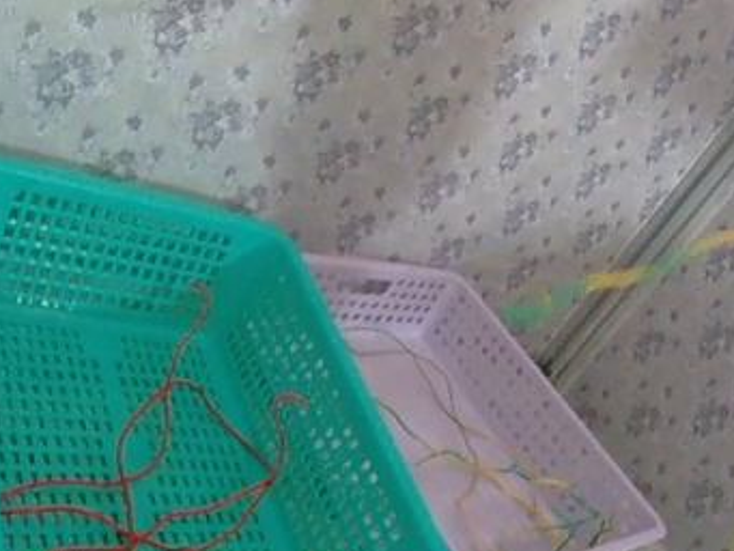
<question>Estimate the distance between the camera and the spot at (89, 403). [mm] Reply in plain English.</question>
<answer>The estimated depth of the spot at (89, 403) from the camera is 593 mm.</answer>
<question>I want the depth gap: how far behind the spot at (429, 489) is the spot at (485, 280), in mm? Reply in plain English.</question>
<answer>Depth-wise, the spot at (485, 280) exceeds the spot at (429, 489) by 212 mm.</answer>
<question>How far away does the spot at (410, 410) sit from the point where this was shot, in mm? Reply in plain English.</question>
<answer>In this image, the depth of the spot at (410, 410) is roughly 784 mm.</answer>
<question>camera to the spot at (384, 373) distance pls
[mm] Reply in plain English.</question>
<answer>The spot at (384, 373) sits 810 mm from the camera.</answer>
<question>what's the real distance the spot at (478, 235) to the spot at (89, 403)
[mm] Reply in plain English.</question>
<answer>A string stretched from the spot at (478, 235) to the spot at (89, 403) would measure 430 mm.</answer>
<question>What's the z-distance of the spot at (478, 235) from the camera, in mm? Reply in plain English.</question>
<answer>From the viewpoint of this photo, the spot at (478, 235) is 865 mm away.</answer>
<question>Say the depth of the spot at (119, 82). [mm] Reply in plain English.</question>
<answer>The image puts the spot at (119, 82) at a depth of 616 mm.</answer>
